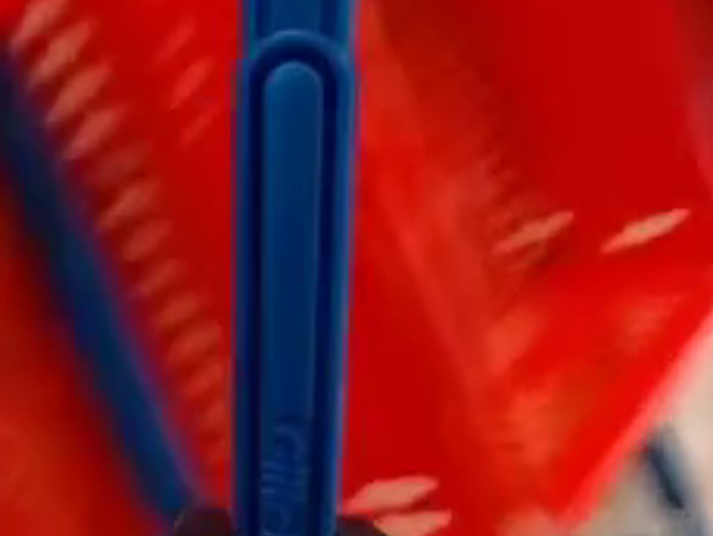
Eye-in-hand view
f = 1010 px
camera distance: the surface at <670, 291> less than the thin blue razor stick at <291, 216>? No
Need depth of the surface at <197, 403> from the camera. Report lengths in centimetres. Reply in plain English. The surface at <197, 403> is at a depth of 19.5 centimetres.
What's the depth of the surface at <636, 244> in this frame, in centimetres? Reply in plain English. Seen from the camera, the surface at <636, 244> lies at a depth of 27.5 centimetres.
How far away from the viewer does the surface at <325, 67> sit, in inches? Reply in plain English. The surface at <325, 67> appears at a camera distance of 3.2 inches.
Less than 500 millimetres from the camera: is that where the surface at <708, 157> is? Yes
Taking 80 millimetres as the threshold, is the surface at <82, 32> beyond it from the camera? Yes
